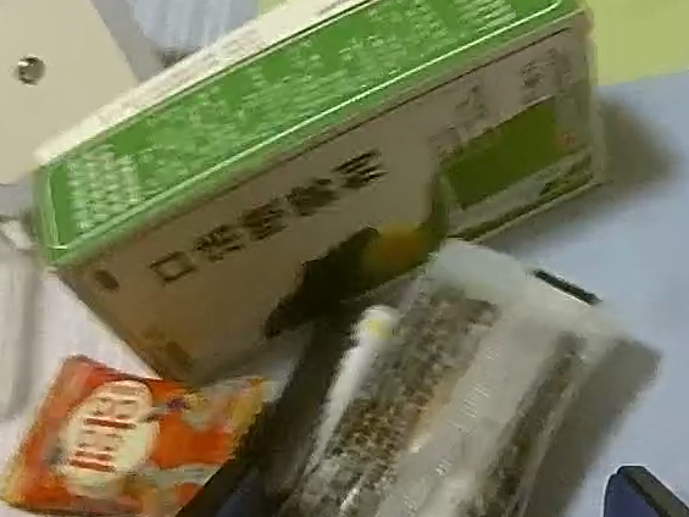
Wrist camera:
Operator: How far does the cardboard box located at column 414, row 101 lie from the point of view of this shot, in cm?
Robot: Roughly 17 cm.
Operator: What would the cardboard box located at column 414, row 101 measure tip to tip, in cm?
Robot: Roughly 11 cm.
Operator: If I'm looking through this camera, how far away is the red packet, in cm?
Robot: Roughly 18 cm.
